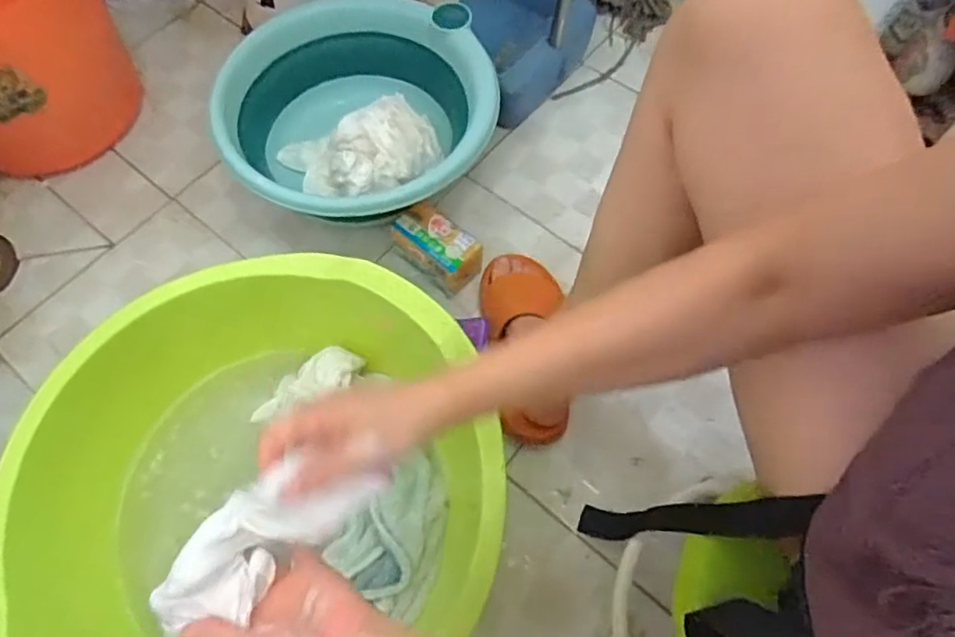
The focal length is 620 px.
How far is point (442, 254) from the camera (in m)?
0.771
